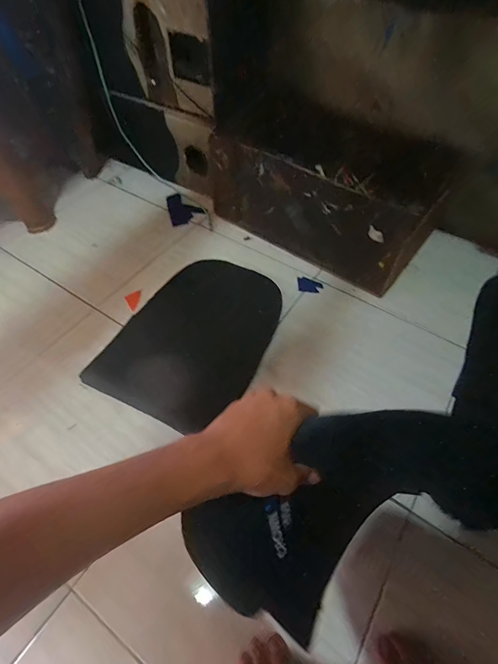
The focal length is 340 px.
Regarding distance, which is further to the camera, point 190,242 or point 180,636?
point 190,242

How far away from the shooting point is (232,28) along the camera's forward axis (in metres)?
0.712

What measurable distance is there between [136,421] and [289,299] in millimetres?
455

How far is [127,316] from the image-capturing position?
810 millimetres

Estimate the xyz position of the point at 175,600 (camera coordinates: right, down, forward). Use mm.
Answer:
(-112, 411, 524)

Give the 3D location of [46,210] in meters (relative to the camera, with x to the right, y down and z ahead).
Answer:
(-0.610, -0.365, 1.030)

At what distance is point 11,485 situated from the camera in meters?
0.609

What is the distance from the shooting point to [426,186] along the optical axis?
591mm

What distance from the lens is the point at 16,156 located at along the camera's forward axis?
98.7cm

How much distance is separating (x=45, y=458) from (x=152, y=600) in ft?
1.031

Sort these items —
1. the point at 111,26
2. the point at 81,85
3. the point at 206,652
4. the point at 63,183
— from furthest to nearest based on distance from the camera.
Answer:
the point at 63,183 → the point at 81,85 → the point at 111,26 → the point at 206,652

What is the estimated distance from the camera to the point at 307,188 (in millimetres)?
816

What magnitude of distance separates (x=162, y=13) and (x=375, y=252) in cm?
73.9

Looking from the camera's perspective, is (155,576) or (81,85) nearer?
(155,576)

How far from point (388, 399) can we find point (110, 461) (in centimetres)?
59.4

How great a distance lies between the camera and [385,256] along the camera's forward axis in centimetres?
78.5

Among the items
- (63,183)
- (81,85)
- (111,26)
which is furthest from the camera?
(63,183)

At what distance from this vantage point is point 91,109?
1.029m

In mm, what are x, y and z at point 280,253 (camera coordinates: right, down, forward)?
(86, -216, 944)

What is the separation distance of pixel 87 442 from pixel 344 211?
2.407 feet

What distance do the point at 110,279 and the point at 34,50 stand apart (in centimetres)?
67.4

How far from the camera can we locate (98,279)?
0.882 m
